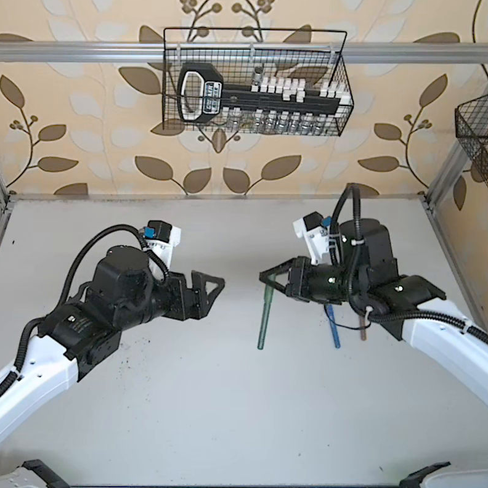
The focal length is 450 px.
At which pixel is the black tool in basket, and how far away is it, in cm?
(204, 95), 84.7 cm
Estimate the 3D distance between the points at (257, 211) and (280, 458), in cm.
62.1
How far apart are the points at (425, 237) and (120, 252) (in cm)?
89.5
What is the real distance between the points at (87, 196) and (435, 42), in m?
0.900
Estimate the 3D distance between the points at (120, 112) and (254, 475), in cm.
80.1
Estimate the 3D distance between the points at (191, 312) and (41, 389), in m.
0.251
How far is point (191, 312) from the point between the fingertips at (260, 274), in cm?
18.8
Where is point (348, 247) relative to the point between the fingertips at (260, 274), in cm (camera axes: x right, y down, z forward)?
9.8, -5.0, -16.8
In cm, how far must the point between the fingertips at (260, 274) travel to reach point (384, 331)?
24.6
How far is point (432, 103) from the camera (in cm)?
103.5
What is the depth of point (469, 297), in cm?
107.6
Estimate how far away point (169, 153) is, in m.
1.146
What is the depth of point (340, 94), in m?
0.834
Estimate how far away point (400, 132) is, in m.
1.100
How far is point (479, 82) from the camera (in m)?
1.000
